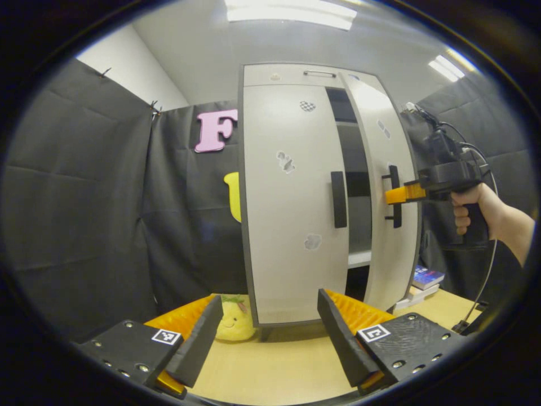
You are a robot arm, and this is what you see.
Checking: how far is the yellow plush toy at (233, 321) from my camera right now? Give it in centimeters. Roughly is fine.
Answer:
approx. 51 centimeters
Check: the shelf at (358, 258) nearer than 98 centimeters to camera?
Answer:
yes
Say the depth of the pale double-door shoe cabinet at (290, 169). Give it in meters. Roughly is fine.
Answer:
approx. 0.44 meters
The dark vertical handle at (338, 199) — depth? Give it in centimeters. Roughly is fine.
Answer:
approx. 41 centimeters
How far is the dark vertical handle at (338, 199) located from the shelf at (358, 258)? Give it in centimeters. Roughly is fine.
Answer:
approx. 26 centimeters
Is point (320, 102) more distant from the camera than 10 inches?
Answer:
yes
